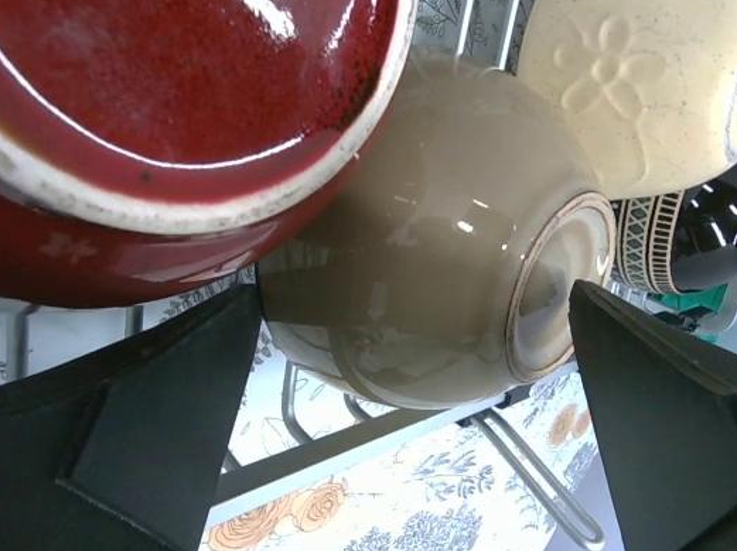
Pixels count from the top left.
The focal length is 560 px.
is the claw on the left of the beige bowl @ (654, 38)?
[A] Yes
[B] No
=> A
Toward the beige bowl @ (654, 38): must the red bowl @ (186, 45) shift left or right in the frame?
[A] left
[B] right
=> B
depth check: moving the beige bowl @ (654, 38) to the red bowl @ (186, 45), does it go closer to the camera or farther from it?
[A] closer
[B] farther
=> A
